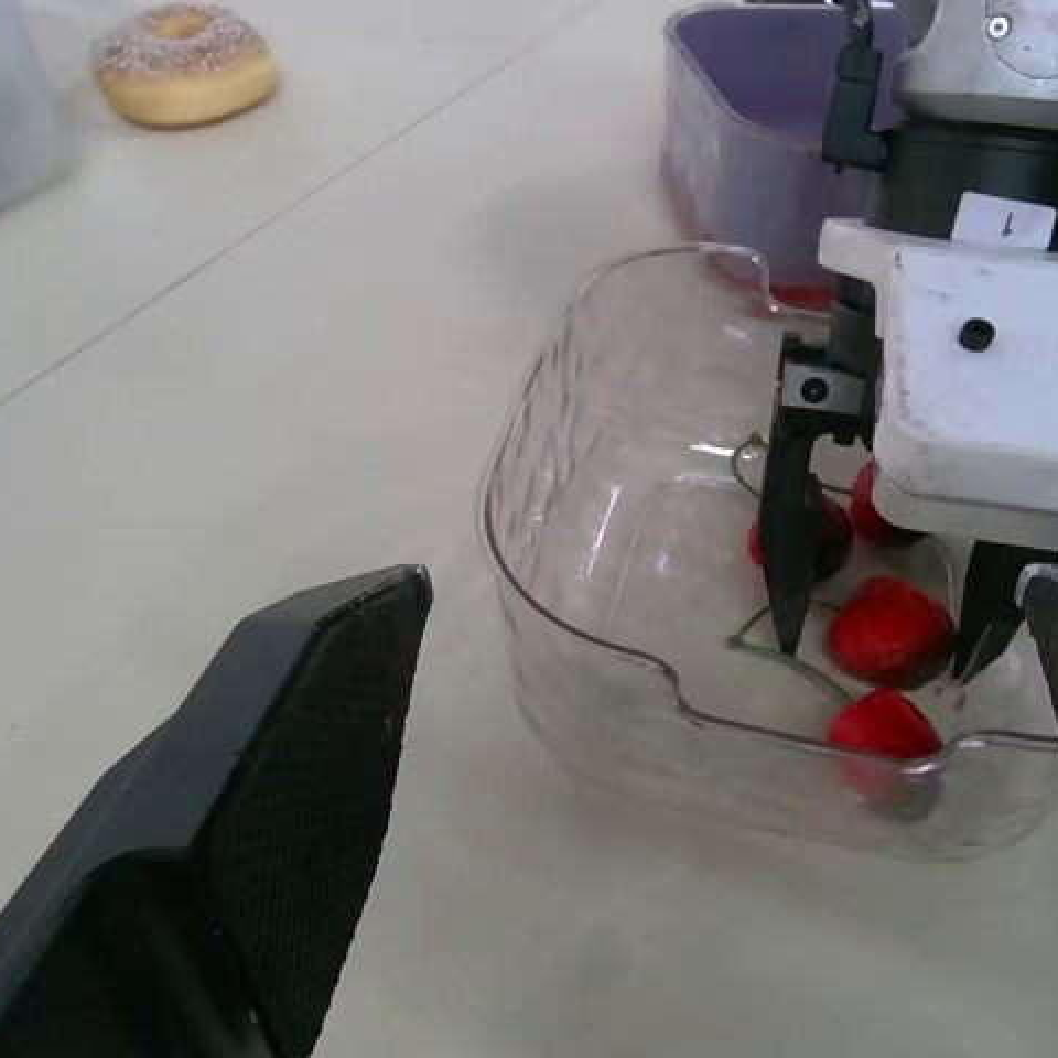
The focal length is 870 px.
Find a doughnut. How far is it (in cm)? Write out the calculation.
Location: (184, 65)
Edge pixels: (102, 91), (261, 38)
Apparent span = sqrt((261 - 102)^2 + (91 - 38)^2) = 168 px
Real span: about 8.4 cm
Depth = focal length * real span / apparent span = 870 * 8.4 / 168 = 43.5 cm
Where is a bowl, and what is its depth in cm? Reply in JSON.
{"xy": [618, 508], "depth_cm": 28.0}
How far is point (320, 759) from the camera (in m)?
0.070
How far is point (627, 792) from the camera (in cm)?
21.6
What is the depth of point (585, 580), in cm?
25.9
